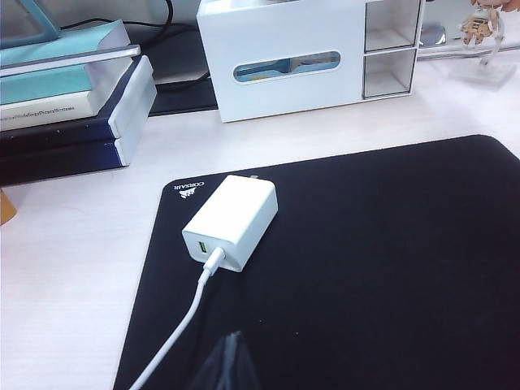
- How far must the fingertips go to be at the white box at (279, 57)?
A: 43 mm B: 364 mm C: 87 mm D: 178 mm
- B
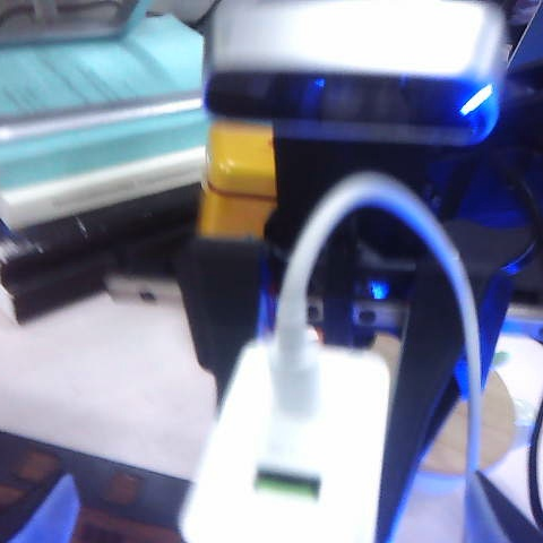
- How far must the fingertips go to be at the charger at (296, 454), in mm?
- 7 mm
